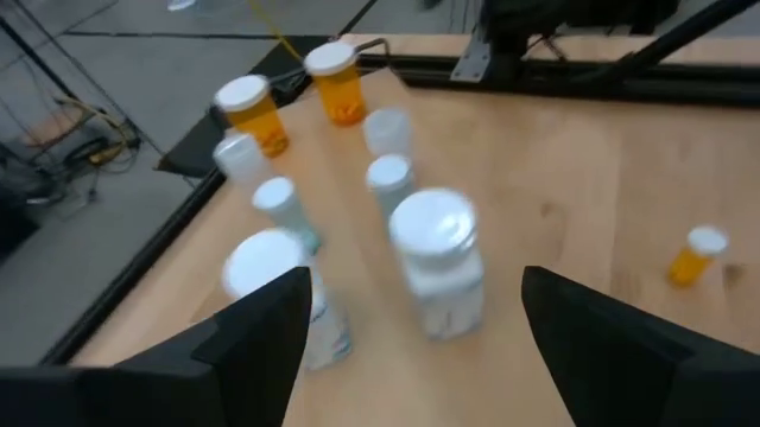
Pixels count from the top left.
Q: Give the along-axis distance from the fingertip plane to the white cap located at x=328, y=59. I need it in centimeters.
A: Around 27.0 centimeters.
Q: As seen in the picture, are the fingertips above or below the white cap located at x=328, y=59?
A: Below.
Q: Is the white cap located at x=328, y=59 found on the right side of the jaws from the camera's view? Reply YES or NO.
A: NO.
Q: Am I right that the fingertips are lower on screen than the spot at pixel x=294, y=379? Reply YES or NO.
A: NO.
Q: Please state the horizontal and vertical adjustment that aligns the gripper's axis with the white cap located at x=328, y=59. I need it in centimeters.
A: 6.0 centimeters to the left / 7.1 centimeters up.
